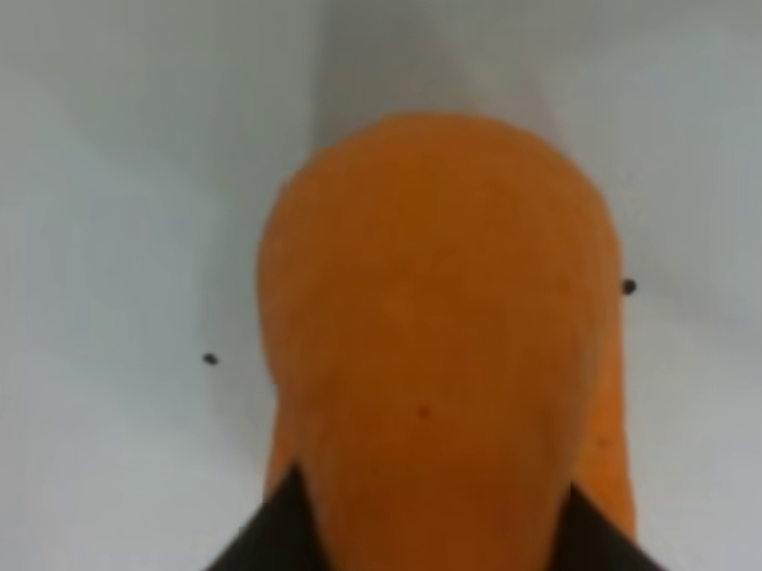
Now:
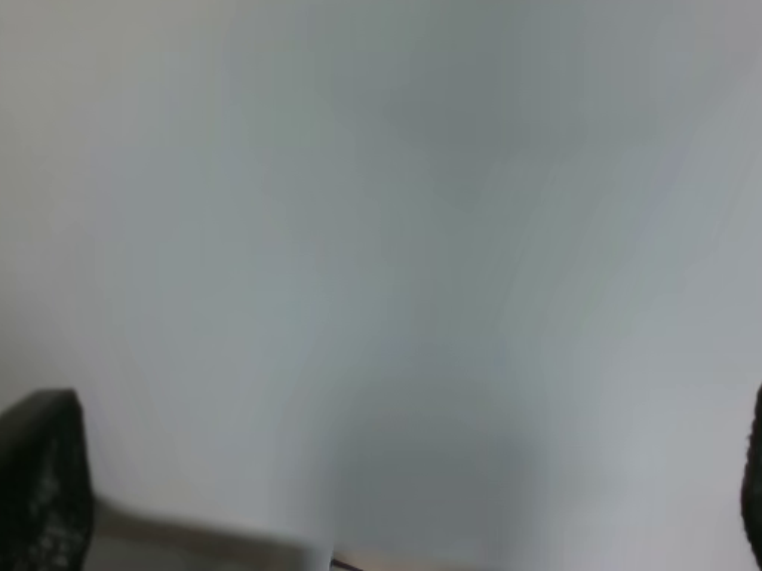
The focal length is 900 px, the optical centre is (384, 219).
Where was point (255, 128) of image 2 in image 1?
out of view
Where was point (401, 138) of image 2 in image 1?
out of view
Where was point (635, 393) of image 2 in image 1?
out of view
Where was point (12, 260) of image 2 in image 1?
out of view
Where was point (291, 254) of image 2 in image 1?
out of view
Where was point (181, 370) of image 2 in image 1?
out of view
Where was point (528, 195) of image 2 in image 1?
out of view
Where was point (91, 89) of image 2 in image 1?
out of view
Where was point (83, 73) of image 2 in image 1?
out of view
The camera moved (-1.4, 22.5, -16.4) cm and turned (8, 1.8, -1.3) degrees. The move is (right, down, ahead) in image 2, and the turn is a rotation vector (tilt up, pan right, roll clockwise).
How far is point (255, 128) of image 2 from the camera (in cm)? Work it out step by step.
Match in image 1: out of view, so can't triangulate
Depth by eye: about 34.3 cm
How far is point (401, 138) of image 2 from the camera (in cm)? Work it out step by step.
Match in image 1: out of view, so can't triangulate
Depth by eye: about 34.2 cm
